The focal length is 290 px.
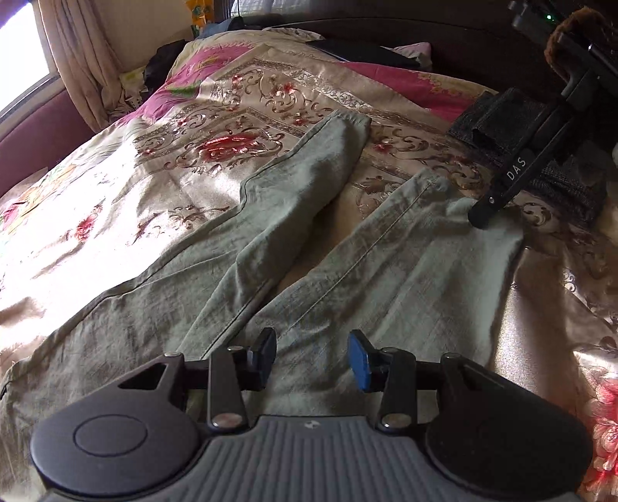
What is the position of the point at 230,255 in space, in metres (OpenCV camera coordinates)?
(-0.077, -0.011, 0.265)

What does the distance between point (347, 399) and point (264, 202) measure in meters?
0.225

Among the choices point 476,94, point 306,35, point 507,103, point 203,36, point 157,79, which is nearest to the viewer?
point 507,103

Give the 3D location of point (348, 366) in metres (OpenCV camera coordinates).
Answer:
(0.023, 0.062, 0.172)

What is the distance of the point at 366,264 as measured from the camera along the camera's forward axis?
0.220m

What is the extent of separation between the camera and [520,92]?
0.991 ft

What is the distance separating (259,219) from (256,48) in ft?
1.669

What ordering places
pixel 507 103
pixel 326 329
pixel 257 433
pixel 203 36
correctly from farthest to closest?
pixel 203 36 > pixel 507 103 > pixel 326 329 > pixel 257 433

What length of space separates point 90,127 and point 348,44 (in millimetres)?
1655

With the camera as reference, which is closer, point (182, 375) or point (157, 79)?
point (182, 375)

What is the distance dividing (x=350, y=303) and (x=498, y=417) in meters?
0.152

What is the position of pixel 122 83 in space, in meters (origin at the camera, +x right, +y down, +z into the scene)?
(-1.201, -1.163, 1.246)

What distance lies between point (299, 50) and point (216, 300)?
56.6 cm

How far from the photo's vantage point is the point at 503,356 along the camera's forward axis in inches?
6.29

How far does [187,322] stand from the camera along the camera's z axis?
21.5 cm

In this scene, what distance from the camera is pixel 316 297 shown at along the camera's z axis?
0.204 meters

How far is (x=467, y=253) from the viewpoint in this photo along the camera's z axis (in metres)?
0.214

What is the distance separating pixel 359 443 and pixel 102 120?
2040mm

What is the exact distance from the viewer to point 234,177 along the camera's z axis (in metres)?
0.354

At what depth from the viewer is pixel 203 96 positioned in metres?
0.526

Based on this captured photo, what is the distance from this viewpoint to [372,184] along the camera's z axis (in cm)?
28.3

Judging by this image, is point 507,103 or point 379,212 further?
point 507,103

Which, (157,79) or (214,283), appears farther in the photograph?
(157,79)
